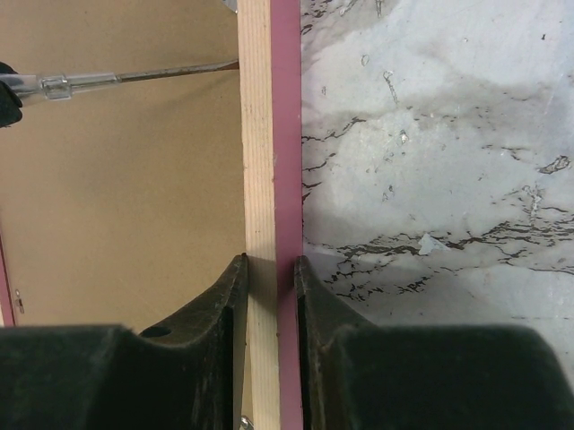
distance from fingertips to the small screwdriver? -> 10.5 cm
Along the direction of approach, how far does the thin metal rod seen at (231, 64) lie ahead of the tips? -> 6.3 cm
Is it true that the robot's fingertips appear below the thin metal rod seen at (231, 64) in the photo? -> yes
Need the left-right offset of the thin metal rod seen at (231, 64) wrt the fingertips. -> left 1.8 cm
